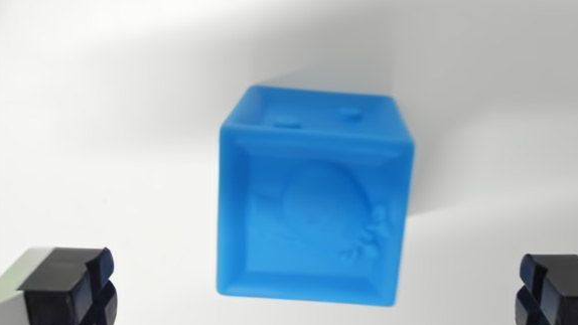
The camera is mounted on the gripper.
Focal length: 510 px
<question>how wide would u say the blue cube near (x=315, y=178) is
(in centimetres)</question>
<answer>5.3 cm</answer>
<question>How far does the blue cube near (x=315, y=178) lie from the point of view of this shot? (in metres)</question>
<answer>0.145 m</answer>
